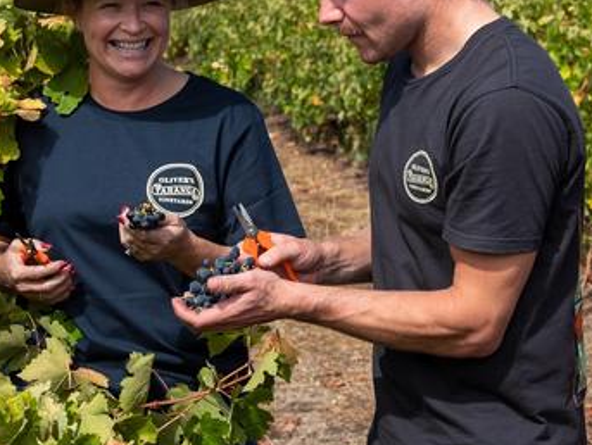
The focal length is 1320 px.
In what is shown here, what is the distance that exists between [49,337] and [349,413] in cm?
395

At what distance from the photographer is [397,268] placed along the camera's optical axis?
288 centimetres

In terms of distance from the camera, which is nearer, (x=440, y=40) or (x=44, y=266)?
(x=440, y=40)

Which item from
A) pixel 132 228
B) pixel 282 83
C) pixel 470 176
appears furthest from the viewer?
pixel 282 83

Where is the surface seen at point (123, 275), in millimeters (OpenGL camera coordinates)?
(-438, -134, -3334)

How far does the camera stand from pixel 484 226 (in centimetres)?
251

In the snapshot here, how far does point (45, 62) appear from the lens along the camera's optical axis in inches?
137

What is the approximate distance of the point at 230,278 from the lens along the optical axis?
9.06 feet

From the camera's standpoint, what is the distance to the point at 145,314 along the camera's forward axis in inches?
131

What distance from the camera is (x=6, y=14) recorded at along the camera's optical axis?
3.60m

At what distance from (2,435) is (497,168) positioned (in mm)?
1030

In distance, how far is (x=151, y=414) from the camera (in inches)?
128

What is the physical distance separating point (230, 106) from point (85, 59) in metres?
0.46

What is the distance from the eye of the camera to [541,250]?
2.70m

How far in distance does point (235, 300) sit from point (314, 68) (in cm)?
1154

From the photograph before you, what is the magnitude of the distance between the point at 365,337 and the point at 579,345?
476 millimetres

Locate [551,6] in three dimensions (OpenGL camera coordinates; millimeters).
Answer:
(2021, 1716, -10560)

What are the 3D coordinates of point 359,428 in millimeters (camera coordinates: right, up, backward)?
(333, -1078, -6924)

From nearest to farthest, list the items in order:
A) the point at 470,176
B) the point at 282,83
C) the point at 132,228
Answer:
the point at 470,176, the point at 132,228, the point at 282,83

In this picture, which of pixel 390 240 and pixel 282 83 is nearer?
pixel 390 240

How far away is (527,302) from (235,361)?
3.25 ft

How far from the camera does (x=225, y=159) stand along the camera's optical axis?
3320mm
